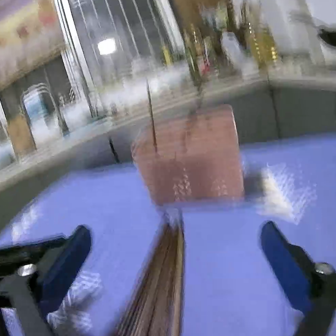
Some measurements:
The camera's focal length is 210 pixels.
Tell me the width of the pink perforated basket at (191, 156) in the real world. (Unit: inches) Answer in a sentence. The width of the pink perforated basket at (191, 156) is 6.2 in.
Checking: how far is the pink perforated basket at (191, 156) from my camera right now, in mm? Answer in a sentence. In camera coordinates, the pink perforated basket at (191, 156) has a depth of 298 mm.
